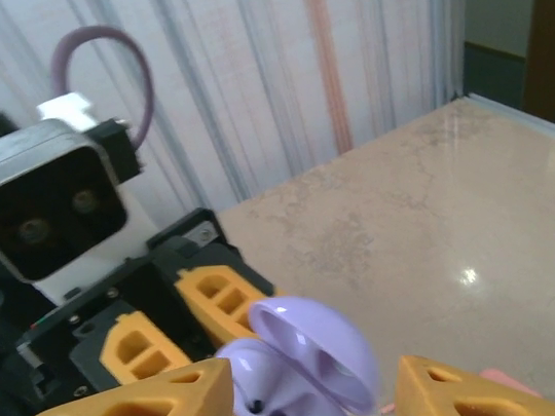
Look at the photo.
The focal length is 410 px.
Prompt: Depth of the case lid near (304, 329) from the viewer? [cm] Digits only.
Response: 11.6

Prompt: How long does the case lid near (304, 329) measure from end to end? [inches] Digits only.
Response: 1.7

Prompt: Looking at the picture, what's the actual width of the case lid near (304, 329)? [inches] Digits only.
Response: 0.8

